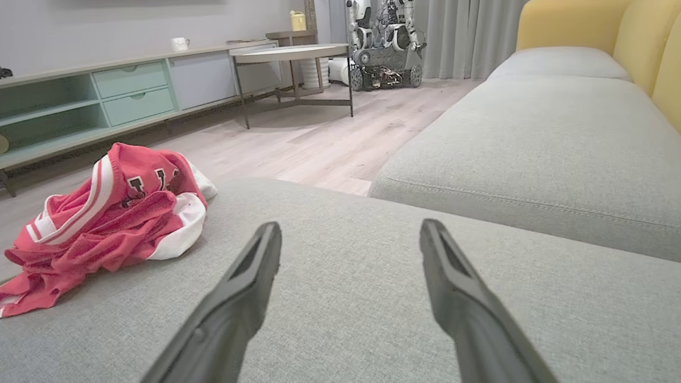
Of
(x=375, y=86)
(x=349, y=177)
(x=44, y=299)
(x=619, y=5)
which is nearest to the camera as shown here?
(x=44, y=299)

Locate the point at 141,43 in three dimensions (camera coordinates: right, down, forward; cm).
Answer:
(-131.1, -97.9, 231.5)

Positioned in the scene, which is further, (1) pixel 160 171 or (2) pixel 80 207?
(1) pixel 160 171

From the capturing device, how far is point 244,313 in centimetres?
7.8

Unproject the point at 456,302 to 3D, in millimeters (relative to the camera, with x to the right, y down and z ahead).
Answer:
(27, 26, 79)

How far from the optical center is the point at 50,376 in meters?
0.259

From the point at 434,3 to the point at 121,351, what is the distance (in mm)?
3883

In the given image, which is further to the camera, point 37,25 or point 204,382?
point 37,25

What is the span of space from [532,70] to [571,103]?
74.1 centimetres

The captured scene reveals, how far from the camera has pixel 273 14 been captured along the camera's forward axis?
127.56 inches

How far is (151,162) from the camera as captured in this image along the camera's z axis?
14.91 inches

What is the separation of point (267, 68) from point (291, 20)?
604mm

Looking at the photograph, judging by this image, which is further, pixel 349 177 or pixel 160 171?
pixel 349 177

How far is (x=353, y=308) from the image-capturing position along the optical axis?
28.2 cm

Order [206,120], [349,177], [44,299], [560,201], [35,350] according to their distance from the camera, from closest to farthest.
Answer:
[35,350]
[44,299]
[560,201]
[349,177]
[206,120]

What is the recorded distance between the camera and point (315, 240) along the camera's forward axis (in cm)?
38.1

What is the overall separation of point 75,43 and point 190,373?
8.544 feet

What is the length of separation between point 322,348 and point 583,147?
599 mm

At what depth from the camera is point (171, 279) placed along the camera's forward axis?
1.133 ft

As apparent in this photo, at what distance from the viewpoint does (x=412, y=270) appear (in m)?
0.319

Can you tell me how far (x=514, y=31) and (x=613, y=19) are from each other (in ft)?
3.812

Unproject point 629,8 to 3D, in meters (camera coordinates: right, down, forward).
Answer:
(1.626, -1.030, 1.895)

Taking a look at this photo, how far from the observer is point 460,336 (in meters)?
0.075
